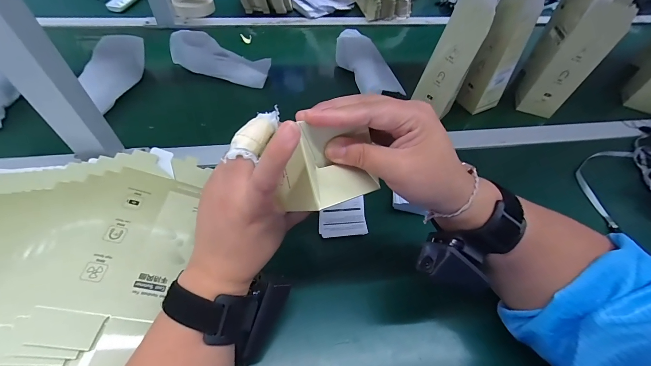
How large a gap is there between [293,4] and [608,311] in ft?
2.75

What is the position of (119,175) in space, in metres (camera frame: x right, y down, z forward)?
(-0.247, -0.009, 0.347)

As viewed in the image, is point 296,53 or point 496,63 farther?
point 296,53

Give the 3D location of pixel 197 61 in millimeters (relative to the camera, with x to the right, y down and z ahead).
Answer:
(-239, -228, 541)

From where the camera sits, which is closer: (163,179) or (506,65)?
(163,179)

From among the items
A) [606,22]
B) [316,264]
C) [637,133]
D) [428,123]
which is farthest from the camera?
[637,133]

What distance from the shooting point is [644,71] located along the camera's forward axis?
0.56 metres

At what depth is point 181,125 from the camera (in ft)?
1.90

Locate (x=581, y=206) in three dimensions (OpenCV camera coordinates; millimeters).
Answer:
(381, 36, 431)

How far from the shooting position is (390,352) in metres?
0.29

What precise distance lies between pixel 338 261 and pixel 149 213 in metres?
0.23

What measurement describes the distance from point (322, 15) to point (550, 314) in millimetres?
758

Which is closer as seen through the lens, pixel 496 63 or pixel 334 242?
pixel 334 242

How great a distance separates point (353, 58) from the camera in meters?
0.56

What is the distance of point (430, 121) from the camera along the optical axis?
0.20 meters

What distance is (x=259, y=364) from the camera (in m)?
0.28

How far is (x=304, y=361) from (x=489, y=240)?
0.669 ft

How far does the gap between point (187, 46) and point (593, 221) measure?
28.13 inches

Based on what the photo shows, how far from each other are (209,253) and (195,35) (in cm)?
47.7

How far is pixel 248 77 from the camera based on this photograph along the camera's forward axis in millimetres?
543

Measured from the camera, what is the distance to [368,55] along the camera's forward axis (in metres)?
0.55

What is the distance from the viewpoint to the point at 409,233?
1.123ft

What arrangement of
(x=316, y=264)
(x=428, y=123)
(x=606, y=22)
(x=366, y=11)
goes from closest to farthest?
(x=428, y=123), (x=316, y=264), (x=606, y=22), (x=366, y=11)
